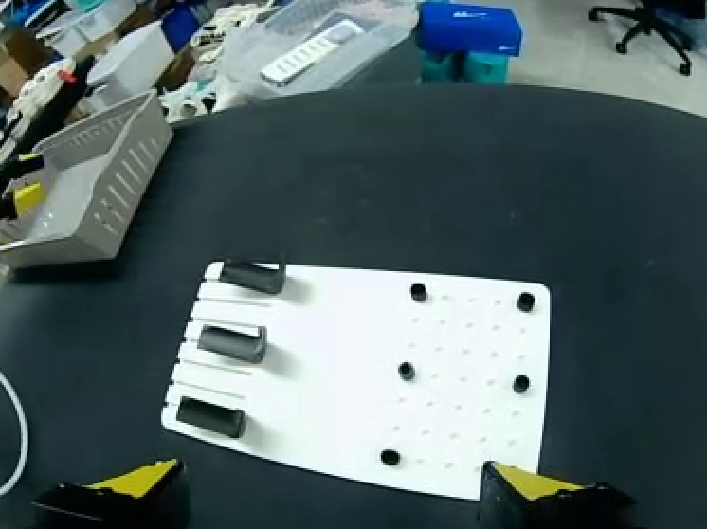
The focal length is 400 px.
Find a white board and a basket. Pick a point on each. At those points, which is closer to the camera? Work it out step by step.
White board: at (325, 402), depth ≈ 28.5 cm
Basket: at (76, 175), depth ≈ 56.8 cm
Depths: 28.5 < 56.8
Answer: white board
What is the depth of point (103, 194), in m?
0.395
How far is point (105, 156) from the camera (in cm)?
55.6
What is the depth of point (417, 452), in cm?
25.4
